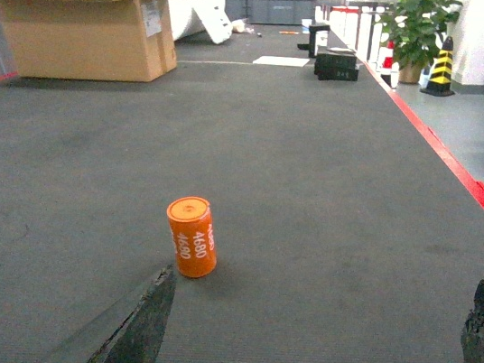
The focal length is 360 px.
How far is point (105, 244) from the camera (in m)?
0.460
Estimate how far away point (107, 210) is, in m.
0.528
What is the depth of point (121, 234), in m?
0.480
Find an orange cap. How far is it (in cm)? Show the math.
Location: (191, 236)
Edge pixels: (186, 196), (201, 276)
Apparent size = √((201 - 186)² + (276 - 196)²) = 81 px
Physical size ≈ 9.2 cm
Depth = focal length × physical size / apparent size = 360 × 9.2 / 81 = 40.9 cm
